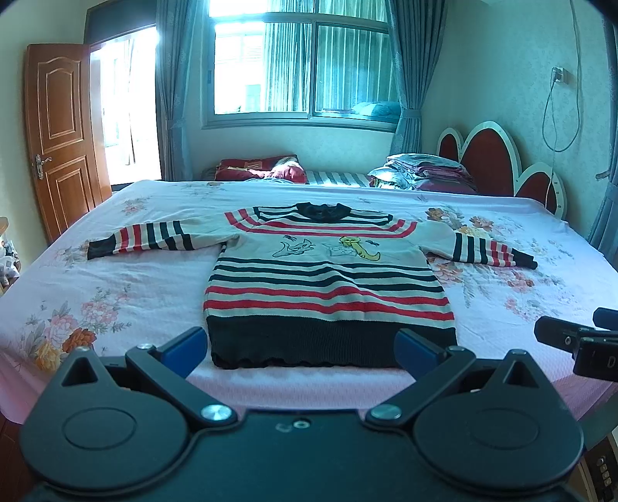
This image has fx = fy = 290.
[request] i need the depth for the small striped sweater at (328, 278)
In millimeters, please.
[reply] about 522 mm
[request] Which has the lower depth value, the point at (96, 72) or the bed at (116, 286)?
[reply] the bed at (116, 286)
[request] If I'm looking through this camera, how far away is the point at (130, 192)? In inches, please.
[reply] about 34.0 in
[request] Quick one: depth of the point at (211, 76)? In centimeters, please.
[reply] about 192.9 cm
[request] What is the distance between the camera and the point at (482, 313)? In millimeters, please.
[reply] about 457 mm
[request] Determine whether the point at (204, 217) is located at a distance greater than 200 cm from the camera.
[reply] no
